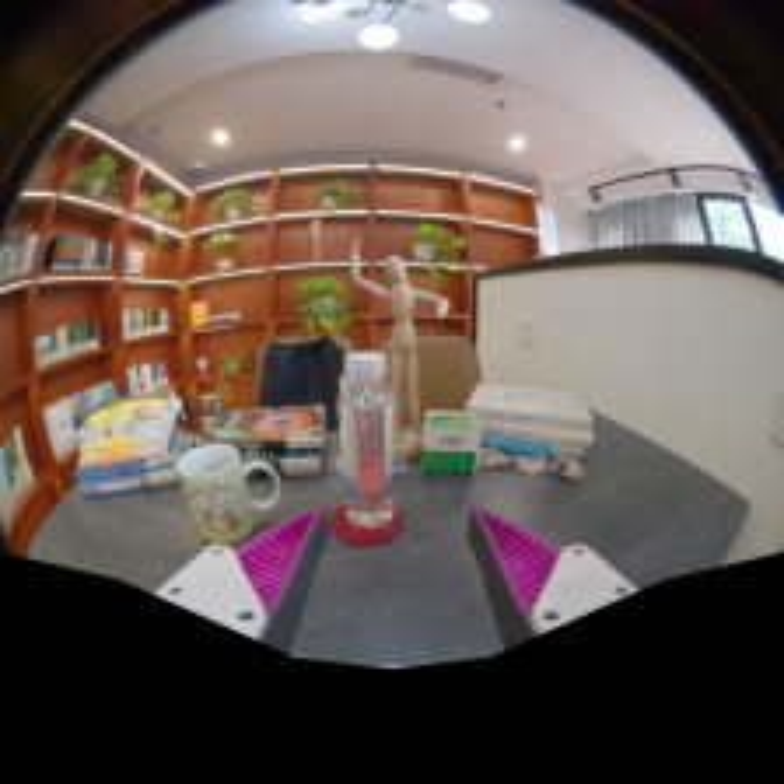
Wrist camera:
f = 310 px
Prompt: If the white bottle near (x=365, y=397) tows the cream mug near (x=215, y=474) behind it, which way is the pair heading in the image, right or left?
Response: Right.

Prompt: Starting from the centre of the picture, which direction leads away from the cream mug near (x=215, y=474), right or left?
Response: Right.

